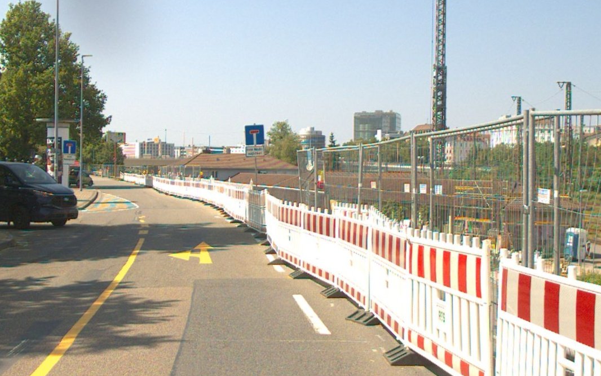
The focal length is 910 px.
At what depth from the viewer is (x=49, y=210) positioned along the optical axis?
26.5 meters

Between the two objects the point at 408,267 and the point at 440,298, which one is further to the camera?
the point at 408,267

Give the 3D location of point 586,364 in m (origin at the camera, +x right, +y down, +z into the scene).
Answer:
(1.45, 0.85, 4.70)

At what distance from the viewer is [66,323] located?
9815 millimetres

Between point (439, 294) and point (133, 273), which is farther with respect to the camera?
point (133, 273)

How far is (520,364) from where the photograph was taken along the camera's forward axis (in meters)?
5.54

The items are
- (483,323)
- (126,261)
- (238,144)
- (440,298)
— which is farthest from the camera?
(238,144)

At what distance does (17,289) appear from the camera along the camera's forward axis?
43.8ft

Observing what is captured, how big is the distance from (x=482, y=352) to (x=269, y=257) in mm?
11804

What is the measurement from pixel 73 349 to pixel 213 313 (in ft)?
8.25

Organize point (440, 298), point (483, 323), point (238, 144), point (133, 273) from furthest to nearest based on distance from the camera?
point (238, 144) > point (133, 273) > point (440, 298) > point (483, 323)

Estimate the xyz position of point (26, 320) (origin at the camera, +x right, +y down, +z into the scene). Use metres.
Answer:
(-3.05, 1.41, 10.04)

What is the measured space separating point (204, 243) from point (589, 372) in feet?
56.1

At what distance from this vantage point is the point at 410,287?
8023 millimetres

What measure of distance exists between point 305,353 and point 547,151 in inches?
117

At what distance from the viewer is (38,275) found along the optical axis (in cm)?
1523

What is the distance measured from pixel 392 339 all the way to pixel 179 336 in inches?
81.9

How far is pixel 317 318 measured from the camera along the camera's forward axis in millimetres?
10252

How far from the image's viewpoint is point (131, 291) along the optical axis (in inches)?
503

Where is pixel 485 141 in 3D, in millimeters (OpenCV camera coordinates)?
(1644, -394, 8169)

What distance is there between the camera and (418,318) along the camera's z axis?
7.79 metres

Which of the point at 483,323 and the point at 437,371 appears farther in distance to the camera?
the point at 437,371

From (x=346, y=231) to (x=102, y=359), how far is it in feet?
15.4
